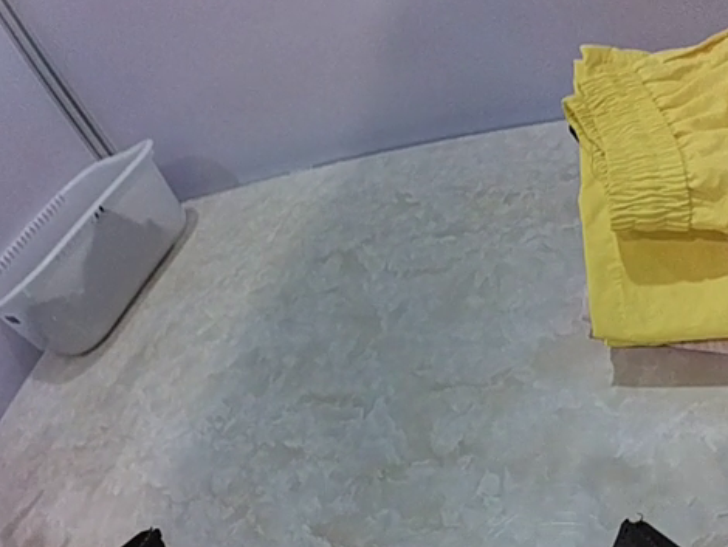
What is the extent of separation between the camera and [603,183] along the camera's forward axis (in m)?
0.325

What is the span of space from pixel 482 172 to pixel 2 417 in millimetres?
780

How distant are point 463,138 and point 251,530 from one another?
49.3 centimetres

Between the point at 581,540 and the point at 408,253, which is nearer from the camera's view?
the point at 581,540

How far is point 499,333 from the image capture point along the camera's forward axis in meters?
0.391

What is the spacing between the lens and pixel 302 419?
1.365ft

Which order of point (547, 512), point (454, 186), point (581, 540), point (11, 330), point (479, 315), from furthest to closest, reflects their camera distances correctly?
1. point (11, 330)
2. point (454, 186)
3. point (479, 315)
4. point (547, 512)
5. point (581, 540)

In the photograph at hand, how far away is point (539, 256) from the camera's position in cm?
42.9

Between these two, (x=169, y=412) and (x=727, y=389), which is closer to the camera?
(x=727, y=389)

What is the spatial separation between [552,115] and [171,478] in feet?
1.887

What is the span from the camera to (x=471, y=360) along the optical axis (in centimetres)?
38.4

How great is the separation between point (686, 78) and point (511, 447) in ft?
1.009

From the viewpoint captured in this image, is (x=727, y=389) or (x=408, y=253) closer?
(x=727, y=389)

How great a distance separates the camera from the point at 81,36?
734 millimetres

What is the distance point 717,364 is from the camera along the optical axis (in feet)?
0.932

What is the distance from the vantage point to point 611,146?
0.301 metres

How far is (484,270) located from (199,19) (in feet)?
1.732

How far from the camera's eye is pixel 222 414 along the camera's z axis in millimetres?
460

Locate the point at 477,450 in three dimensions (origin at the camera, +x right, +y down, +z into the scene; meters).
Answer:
(0.074, 0.115, 0.326)

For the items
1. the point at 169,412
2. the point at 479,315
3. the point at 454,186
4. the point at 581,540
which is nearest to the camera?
the point at 581,540

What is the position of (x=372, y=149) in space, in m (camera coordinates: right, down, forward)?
(0.011, -0.175, 0.736)

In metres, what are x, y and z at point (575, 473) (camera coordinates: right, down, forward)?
(0.126, 0.119, 0.284)

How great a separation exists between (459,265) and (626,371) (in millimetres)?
188
